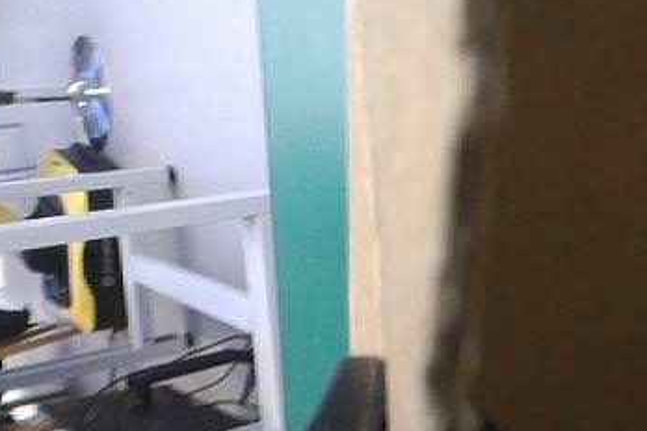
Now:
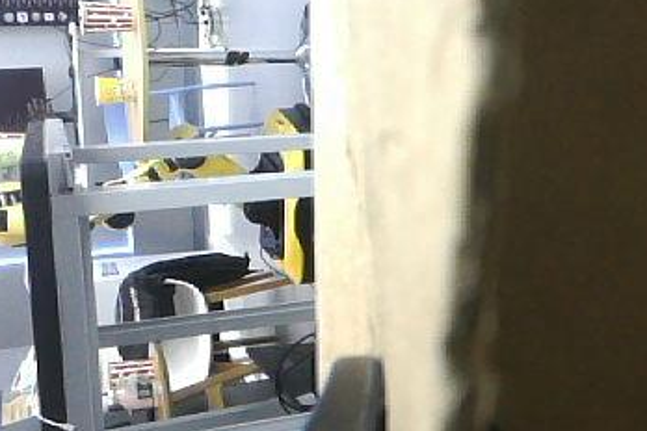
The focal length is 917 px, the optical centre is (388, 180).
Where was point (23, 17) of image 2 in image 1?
out of view
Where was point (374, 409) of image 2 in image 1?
on the gripper
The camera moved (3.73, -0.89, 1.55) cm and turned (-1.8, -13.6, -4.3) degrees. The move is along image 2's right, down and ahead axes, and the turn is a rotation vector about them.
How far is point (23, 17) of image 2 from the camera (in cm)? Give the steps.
In image 1: out of view, so can't triangulate
Estimated depth ≈ 438.1 cm
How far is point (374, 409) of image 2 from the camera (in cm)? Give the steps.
In image 1: it moves with the camera, so can't triangulate
Estimated depth ≈ 10.0 cm
